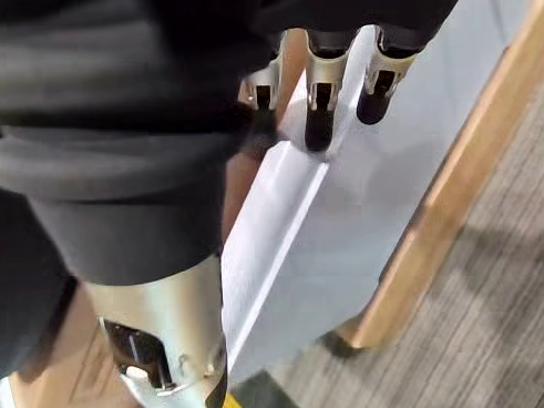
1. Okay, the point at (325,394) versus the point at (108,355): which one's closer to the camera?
point at (108,355)
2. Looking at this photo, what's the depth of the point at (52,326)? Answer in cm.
13.2
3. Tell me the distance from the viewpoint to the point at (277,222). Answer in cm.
15.4
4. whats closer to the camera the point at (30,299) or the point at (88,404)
point at (30,299)
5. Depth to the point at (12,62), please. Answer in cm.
4.1
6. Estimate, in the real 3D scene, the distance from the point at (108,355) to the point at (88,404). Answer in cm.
3.1
